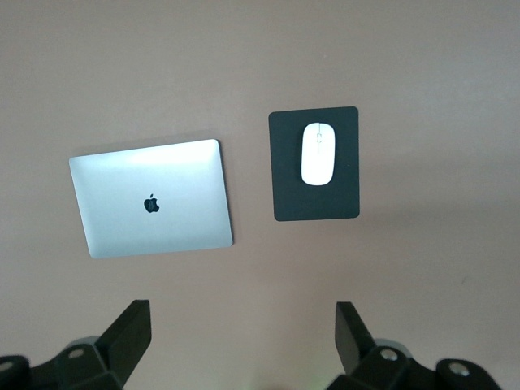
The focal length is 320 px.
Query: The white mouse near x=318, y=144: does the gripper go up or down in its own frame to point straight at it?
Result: Up
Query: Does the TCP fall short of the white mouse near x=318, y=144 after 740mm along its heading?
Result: No
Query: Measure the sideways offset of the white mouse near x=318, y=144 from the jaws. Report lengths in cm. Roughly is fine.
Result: Right: 11cm
